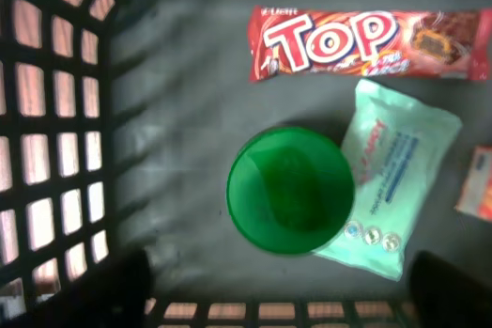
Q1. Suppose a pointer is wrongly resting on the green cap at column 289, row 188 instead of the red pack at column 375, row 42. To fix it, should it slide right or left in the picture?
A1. right

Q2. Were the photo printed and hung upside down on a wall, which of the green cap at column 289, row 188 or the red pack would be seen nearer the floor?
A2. the red pack

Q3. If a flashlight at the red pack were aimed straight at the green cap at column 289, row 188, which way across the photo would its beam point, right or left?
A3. left

